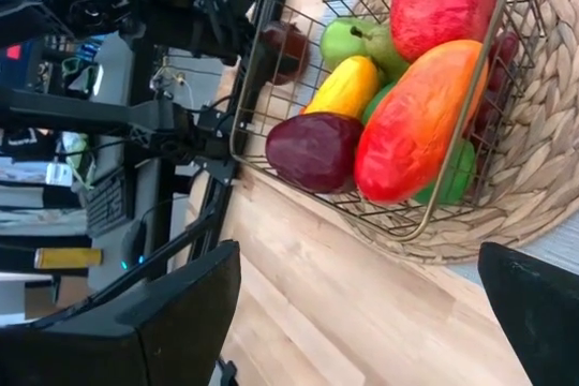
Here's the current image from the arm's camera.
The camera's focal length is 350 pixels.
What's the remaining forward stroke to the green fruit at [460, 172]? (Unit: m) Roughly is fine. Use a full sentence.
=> Along the gripper's pointing direction, the green fruit at [460, 172] lies ahead of the fingertips by 0.15 meters.
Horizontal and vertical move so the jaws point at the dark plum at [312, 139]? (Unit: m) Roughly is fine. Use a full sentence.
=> To center the dark plum at [312, 139] on the tool axis, the gripper moves 0.03 meters left and 0.00 meters up.
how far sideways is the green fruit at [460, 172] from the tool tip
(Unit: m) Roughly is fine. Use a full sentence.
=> The left/right gap between the gripper fingers and the green fruit at [460, 172] measures 0.08 meters right.
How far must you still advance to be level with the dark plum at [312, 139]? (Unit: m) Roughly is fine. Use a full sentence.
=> For the fingertips to be even with the dark plum at [312, 139], the arm must advance 0.17 meters.
